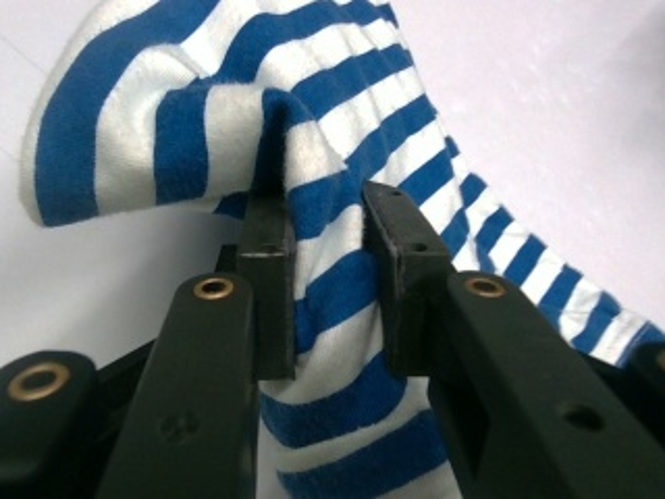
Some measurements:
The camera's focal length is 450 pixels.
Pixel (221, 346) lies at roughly 0.064 metres from the camera.
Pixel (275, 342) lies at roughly 0.084 metres from the camera.
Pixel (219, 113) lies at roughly 0.092 metres from the camera.
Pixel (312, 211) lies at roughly 0.095 metres from the camera.
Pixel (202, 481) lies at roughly 0.045 metres from the camera.
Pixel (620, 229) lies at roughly 0.207 metres from the camera.
